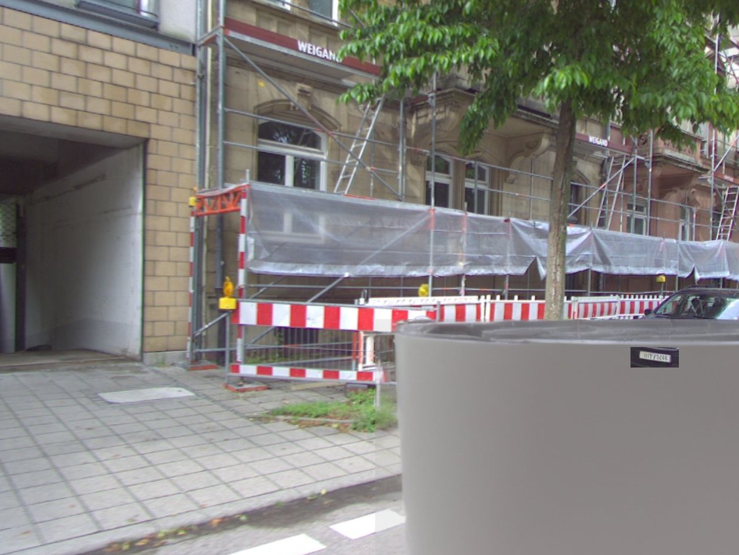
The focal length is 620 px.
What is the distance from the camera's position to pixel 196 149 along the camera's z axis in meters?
8.88

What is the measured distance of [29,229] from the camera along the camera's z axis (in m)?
14.9

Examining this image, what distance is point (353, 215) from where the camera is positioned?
8381 millimetres

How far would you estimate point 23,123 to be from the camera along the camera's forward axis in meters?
7.90

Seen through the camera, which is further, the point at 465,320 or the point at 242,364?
the point at 242,364

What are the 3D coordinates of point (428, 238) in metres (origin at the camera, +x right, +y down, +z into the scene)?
(0.89, -0.56, 9.21)

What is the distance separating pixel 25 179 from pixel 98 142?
7191mm

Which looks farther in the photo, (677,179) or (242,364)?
(677,179)

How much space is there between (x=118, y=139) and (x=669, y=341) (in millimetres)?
8511

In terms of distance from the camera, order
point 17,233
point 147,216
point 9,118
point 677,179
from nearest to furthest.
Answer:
point 9,118 → point 147,216 → point 17,233 → point 677,179

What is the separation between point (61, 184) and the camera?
40.6 ft

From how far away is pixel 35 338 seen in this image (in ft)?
47.0

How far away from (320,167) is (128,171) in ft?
9.98

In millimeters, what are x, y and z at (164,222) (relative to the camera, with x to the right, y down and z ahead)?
(-2820, -728, 8619)

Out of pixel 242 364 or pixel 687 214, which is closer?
pixel 242 364

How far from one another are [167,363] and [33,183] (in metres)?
7.70

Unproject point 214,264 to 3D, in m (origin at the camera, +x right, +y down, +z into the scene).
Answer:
(-2.25, -0.17, 9.06)

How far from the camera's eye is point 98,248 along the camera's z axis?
34.1ft

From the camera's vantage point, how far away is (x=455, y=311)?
8.16m

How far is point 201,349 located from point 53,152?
20.4 feet

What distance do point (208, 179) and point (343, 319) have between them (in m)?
3.22

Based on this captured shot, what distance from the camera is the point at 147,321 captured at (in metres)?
8.47

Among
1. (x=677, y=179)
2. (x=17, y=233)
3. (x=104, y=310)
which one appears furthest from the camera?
(x=677, y=179)
